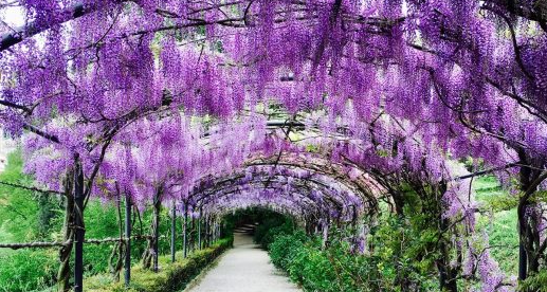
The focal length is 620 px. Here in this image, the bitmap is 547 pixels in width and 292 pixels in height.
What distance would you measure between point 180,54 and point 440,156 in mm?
3006

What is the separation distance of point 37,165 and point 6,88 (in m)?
3.35

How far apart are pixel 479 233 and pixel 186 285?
8096 mm

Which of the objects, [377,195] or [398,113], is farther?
[377,195]

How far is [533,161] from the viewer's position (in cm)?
434

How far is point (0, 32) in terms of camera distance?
331 centimetres

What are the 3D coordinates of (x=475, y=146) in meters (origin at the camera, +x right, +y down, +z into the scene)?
(1.85, 0.00, 5.63)

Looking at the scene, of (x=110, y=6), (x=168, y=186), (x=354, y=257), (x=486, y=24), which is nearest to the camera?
(x=110, y=6)

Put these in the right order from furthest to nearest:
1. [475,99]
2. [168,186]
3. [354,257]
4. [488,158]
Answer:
[168,186], [354,257], [488,158], [475,99]

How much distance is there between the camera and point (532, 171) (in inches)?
179

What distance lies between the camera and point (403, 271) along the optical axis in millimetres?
5995

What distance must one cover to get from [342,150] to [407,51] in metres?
4.53

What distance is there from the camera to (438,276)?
6.61 metres

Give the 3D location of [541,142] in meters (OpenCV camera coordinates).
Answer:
(1.92, -0.03, 4.38)

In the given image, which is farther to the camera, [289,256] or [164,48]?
[289,256]

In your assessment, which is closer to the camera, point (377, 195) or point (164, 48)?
point (164, 48)

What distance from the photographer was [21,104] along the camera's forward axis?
170 inches

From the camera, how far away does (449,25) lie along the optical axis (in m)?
3.70

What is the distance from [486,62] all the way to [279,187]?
546 inches

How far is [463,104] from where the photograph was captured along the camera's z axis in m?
4.59

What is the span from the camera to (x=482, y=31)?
3.78 m

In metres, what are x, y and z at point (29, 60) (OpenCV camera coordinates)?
(-1.53, -0.53, 4.01)

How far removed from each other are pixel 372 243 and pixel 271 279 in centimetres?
844
